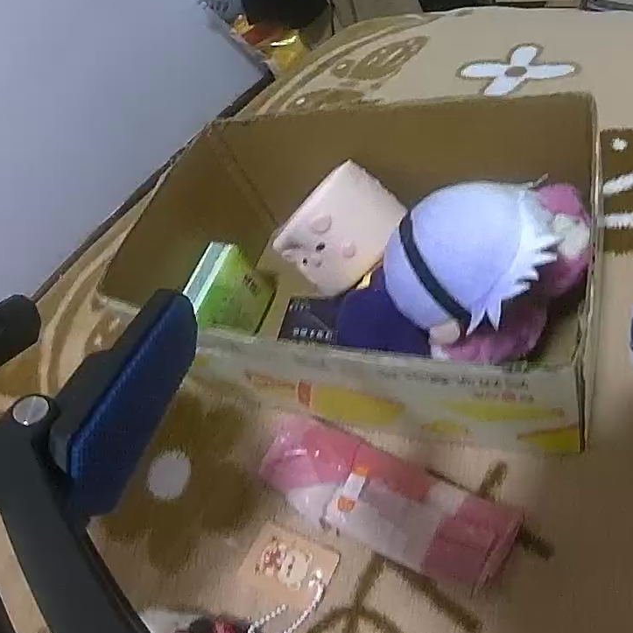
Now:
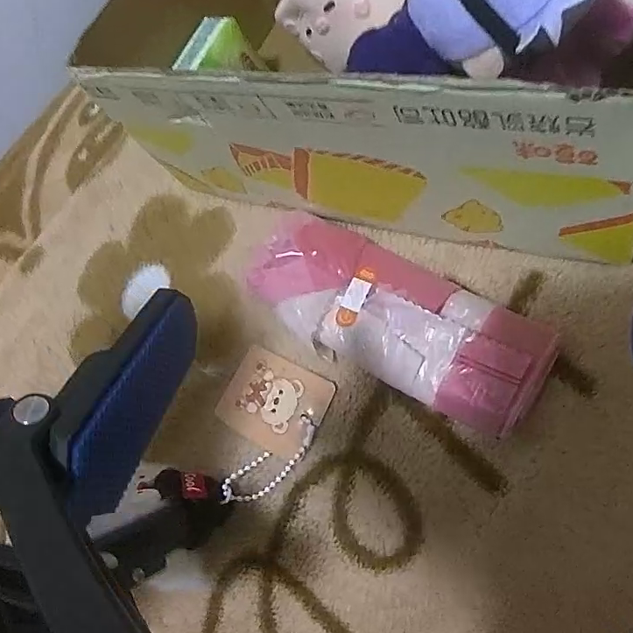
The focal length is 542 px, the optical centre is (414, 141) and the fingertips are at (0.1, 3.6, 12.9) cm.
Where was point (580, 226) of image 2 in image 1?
[532, 432]
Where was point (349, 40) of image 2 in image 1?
[338, 275]
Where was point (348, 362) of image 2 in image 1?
[349, 538]
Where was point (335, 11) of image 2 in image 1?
[326, 251]
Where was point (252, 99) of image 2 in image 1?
[265, 352]
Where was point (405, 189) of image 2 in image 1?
[389, 411]
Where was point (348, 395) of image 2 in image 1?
[350, 563]
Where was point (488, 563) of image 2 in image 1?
out of view
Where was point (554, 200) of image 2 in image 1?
[508, 418]
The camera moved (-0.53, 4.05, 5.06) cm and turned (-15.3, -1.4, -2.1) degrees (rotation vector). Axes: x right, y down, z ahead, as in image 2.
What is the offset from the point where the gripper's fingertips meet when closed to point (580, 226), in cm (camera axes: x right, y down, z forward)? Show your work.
In image 1: (532, 432)
Lens distortion: too large to triangulate
Depth: about 18.2 cm
Right of the camera: about 5.8 cm
Down from the camera: about 3.0 cm
From the fingertips = (right, down, depth) - fingertips = (5.8, 3.0, 18.2) - (0.1, 3.6, 12.9) = (5.7, -0.6, 5.3) cm
Is that point where the fingertips would close? no
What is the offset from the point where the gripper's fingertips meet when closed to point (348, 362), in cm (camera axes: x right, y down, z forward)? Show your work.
In image 1: (349, 538)
Lens distortion: too large to triangulate
Depth: about 20.9 cm
Right of the camera: about -2.7 cm
Down from the camera: about 9.1 cm
From the fingertips = (right, down, depth) - fingertips = (-2.7, 9.1, 20.9) - (0.1, 3.6, 12.9) = (-2.8, 5.5, 8.0) cm
Is that point where the fingertips would close? no
